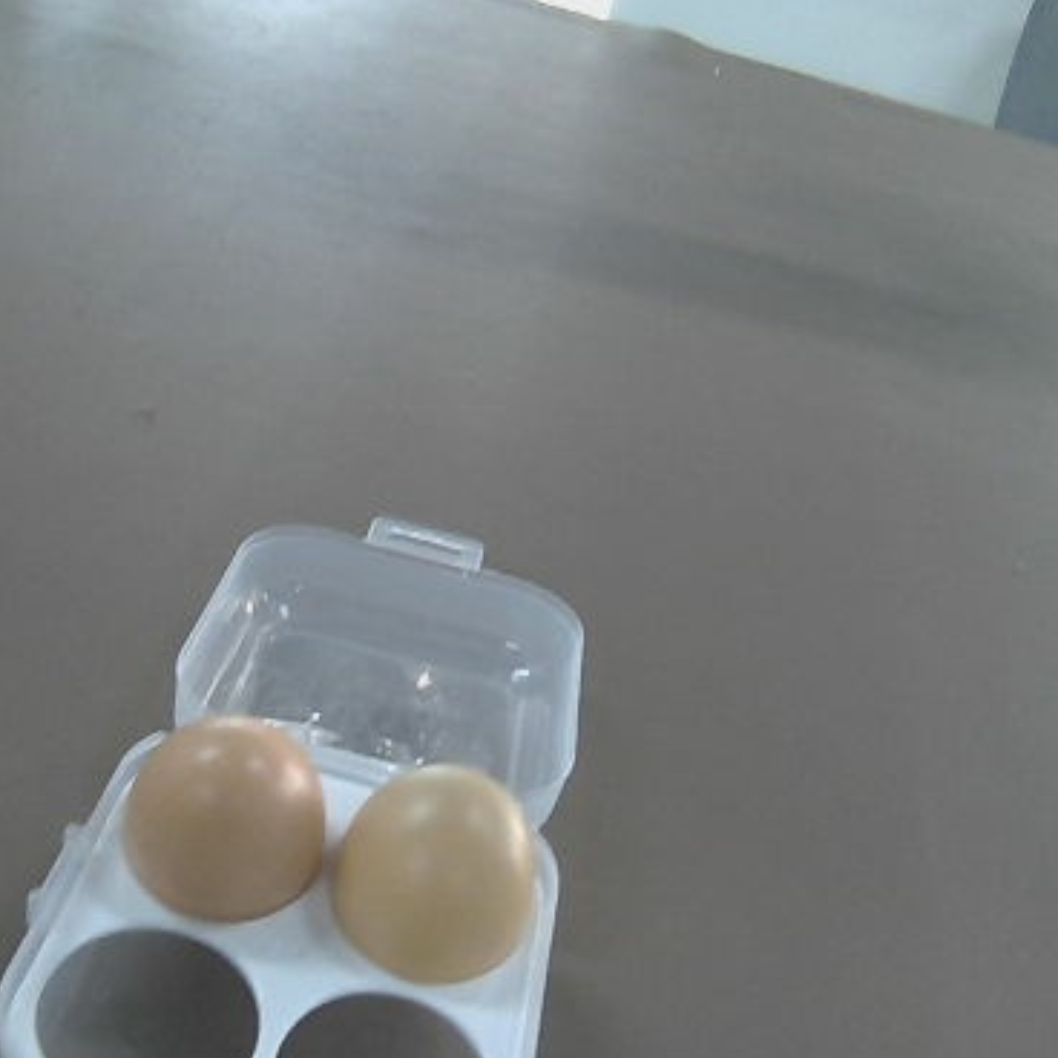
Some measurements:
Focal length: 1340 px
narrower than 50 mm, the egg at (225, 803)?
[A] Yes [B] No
[A] Yes

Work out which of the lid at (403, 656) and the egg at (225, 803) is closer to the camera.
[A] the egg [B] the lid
[A] the egg

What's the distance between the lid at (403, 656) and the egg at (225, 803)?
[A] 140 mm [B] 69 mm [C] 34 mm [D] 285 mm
[A] 140 mm

